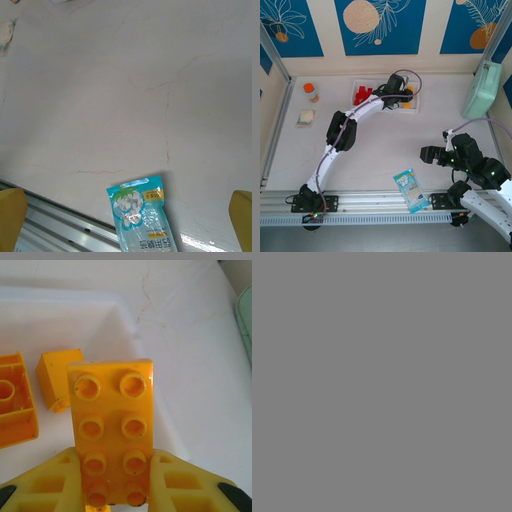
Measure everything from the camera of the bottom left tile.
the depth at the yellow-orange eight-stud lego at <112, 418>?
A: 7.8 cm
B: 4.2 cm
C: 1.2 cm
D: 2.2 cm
A: 7.8 cm
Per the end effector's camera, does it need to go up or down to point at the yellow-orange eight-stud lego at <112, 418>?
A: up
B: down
A: up
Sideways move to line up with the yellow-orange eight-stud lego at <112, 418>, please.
Left 0.2 cm
